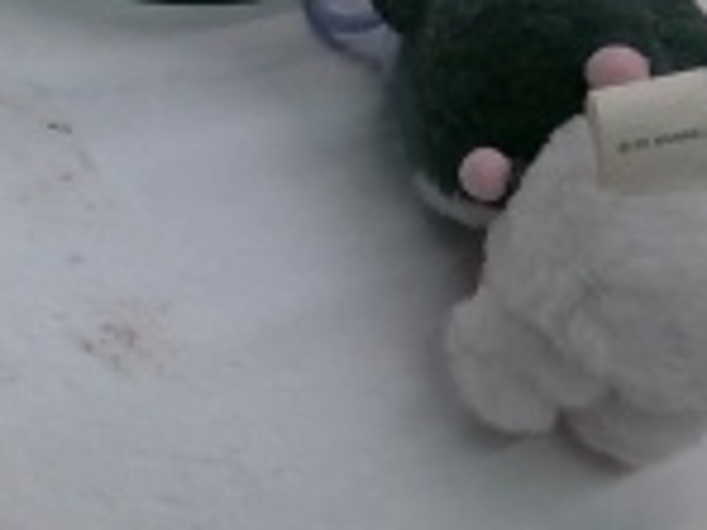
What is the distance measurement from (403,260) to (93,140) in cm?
6.9

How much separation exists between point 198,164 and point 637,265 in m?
0.096

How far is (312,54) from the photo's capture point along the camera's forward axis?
0.250 metres

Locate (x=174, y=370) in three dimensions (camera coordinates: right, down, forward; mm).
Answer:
(-32, 19, 183)

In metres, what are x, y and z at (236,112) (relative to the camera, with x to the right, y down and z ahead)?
(-0.027, -0.034, 0.231)

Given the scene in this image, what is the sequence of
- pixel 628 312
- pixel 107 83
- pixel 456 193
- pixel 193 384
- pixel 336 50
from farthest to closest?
pixel 336 50, pixel 107 83, pixel 456 193, pixel 193 384, pixel 628 312

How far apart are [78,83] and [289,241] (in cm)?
6.1

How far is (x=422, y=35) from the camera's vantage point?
209mm

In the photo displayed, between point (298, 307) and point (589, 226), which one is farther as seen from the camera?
point (298, 307)

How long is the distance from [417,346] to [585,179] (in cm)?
5.2

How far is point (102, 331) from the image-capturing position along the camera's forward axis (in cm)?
18.3

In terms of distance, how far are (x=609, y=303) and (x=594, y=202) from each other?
0.049 ft

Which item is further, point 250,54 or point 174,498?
point 250,54

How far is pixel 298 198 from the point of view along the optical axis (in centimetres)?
21.8

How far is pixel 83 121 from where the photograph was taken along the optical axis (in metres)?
0.216

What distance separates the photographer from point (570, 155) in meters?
0.170

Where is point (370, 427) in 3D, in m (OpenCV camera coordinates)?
(0.002, 0.029, 0.187)

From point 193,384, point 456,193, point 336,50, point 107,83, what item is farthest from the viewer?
point 336,50

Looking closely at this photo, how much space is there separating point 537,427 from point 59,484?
7.9cm

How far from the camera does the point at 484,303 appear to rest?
0.177m

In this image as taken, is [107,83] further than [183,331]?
Yes

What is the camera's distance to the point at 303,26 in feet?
0.842

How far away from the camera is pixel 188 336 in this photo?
188 millimetres
